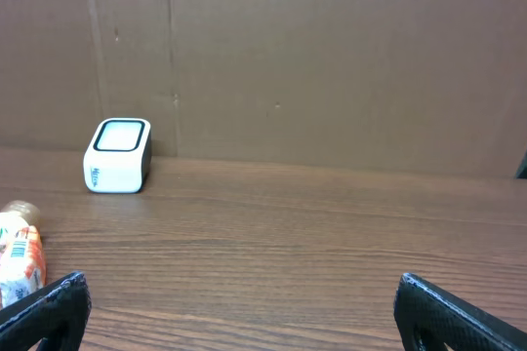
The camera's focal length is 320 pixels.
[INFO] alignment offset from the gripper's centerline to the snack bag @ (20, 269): 20cm to the left, then 12cm down
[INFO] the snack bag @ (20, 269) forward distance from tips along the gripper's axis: 15cm
